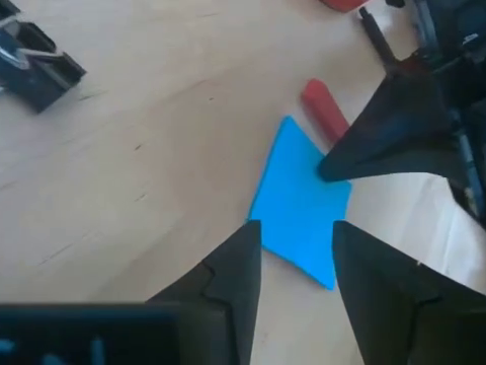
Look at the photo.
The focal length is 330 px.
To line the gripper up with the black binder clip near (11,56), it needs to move 0.082 metres to the left.
